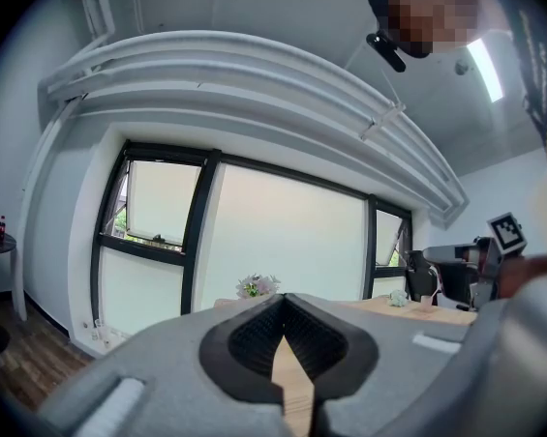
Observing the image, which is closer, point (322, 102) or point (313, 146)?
point (322, 102)

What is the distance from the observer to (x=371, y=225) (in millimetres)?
1398

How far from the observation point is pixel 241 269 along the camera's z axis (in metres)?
1.115

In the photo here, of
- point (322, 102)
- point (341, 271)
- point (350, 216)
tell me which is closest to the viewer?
point (322, 102)

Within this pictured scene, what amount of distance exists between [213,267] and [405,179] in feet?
7.317

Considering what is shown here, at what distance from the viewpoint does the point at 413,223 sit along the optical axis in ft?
5.217

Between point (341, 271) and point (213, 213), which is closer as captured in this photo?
point (213, 213)

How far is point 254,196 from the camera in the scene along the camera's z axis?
123.8cm

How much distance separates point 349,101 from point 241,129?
76.5 centimetres

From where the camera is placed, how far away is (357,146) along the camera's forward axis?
1.123 meters

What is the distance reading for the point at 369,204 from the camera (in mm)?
1469

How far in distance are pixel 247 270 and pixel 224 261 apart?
0.642 feet

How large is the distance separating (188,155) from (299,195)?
3.390ft

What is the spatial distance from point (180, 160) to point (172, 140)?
18.6cm

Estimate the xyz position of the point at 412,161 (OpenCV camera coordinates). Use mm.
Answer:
(1327, -570, 1016)

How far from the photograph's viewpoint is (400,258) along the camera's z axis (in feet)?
5.474

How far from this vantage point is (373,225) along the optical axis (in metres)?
1.399

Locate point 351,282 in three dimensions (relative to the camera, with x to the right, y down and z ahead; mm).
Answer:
(811, 670, 1313)

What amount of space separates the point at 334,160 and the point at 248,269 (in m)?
1.129

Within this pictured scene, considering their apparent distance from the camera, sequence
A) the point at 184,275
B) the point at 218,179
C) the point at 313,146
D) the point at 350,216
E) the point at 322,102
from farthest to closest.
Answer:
the point at 350,216 → the point at 218,179 → the point at 313,146 → the point at 184,275 → the point at 322,102

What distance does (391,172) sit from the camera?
4.221 feet

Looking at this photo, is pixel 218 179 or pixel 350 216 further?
pixel 350 216

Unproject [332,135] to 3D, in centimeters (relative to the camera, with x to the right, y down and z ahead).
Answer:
(48.4, -70.3, 108.4)
